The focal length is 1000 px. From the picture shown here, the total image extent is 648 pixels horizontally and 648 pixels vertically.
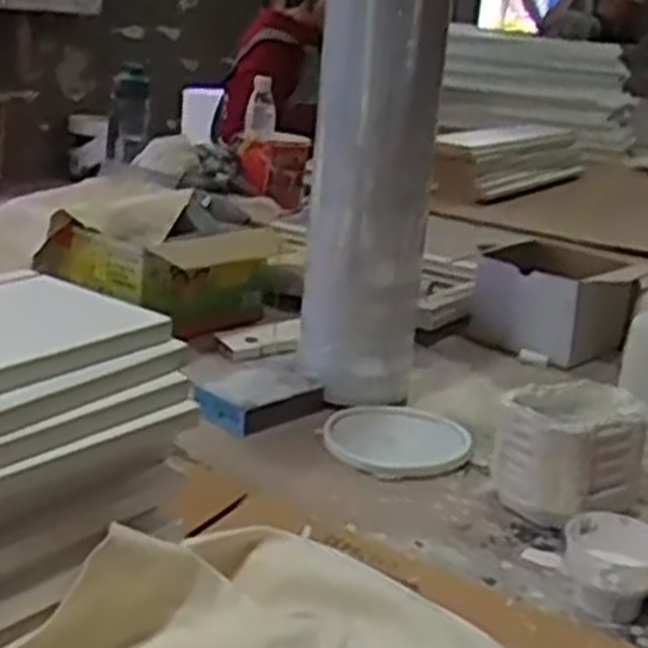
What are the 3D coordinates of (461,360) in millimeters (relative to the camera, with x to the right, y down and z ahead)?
(149, 39, 1086)

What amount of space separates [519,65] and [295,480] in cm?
211.3

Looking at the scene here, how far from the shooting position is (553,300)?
42.23 inches

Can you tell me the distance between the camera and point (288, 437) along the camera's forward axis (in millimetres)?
855

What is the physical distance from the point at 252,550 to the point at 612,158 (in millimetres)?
2144

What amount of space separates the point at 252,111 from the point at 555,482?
1257 mm

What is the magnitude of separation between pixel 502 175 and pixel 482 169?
0.185 feet

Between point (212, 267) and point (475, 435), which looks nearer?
point (475, 435)

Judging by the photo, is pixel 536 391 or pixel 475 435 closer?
pixel 536 391

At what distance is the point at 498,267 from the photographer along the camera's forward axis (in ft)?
3.577

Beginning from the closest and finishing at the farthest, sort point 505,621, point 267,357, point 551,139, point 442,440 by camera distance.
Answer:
point 505,621 → point 442,440 → point 267,357 → point 551,139

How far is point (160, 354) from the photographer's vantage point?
501mm

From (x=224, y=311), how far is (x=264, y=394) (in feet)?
0.811

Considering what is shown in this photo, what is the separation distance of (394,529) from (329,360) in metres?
0.205

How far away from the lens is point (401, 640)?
20.94 inches

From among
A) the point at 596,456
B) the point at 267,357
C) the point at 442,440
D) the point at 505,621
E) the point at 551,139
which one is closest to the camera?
the point at 505,621

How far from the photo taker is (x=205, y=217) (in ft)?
3.537

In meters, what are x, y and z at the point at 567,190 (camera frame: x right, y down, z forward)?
(0.547, -0.301, 2.235)

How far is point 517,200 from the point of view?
209.7cm

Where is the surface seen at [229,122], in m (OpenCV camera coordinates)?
(-0.215, -0.458, 2.248)

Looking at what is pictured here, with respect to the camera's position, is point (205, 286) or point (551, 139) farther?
point (551, 139)

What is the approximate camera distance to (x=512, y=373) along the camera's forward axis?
3.560 feet

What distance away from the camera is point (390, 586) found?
560mm
